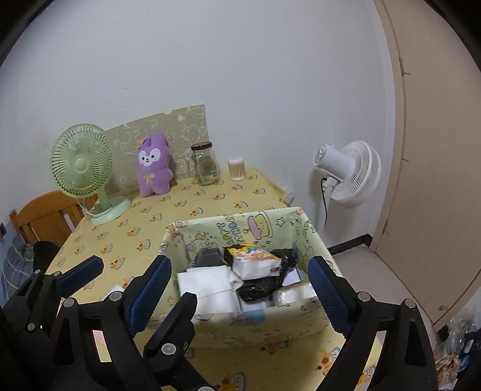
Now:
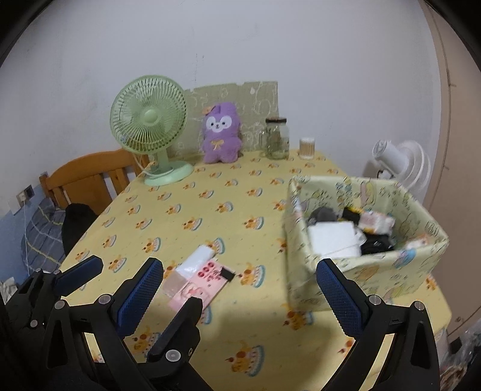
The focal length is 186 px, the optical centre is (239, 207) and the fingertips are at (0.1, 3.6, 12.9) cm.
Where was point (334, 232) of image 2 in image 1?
[203, 278]
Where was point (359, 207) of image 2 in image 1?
[252, 243]
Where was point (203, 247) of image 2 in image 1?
[117, 287]
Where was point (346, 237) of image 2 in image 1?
[217, 283]
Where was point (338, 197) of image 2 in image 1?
[223, 235]
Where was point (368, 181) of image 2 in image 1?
[257, 214]
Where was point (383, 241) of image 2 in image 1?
[262, 285]
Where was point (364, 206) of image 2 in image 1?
[259, 240]
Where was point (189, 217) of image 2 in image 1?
[116, 257]
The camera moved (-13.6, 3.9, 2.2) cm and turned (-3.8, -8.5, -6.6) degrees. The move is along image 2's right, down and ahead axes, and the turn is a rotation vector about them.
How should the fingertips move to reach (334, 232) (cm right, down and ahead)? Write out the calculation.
Same point in image 1: (203, 278)
Lens distortion: too large to triangulate
Depth ≈ 20.2 cm
Right of the camera ≈ 11.5 cm
Down from the camera ≈ 3.0 cm
Offset = (right, down, depth) − fingertips = (11.5, 3.0, 20.2) − (0.1, 3.6, 12.9) = (11.4, -0.6, 7.3) cm
Between the fingers? no
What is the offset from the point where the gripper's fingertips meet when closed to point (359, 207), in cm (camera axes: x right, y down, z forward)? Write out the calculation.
Same point in image 1: (252, 243)
Lens distortion: too large to triangulate
Depth ≈ 25.4 cm
Right of the camera ≈ 19.5 cm
Down from the camera ≈ 0.1 cm
Offset = (right, down, depth) − fingertips = (19.5, 0.1, 25.4) − (0.1, 3.6, 12.9) = (19.4, -3.5, 12.5) cm
Between the fingers? no
